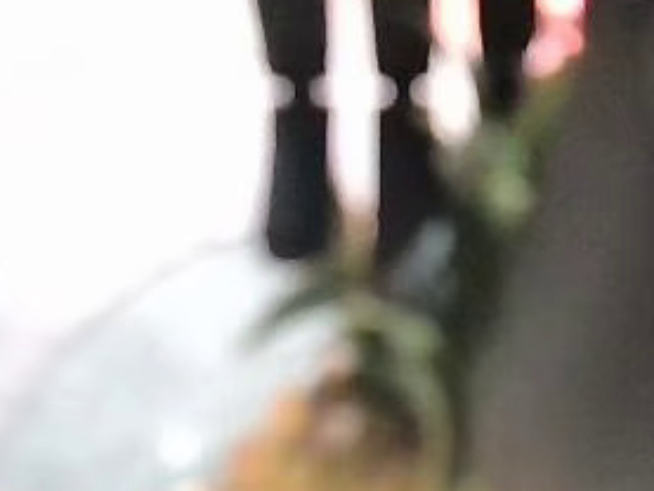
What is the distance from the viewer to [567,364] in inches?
3.23

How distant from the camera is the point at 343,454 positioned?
0.146 metres

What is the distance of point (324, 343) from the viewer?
0.485ft

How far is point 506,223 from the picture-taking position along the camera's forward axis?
0.123 meters

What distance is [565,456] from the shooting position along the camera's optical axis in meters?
0.091

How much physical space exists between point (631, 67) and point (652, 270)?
0.020 metres

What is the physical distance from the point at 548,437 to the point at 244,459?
0.079 metres

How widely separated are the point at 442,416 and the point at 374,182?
0.049 m

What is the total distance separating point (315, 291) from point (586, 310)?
3.06 inches

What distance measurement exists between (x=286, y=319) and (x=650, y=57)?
0.113 meters

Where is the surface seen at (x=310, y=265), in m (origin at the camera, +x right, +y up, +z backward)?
(-0.003, -0.004, -0.138)

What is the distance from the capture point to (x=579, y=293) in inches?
2.96

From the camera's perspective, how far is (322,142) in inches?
5.18

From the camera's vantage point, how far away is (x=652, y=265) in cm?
6.5

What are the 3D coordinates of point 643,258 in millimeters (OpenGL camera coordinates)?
(30, -2, -65)

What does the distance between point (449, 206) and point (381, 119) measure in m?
0.021

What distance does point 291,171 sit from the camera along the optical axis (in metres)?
0.134

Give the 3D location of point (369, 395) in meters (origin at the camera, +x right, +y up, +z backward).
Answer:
(0.009, -0.029, -0.146)
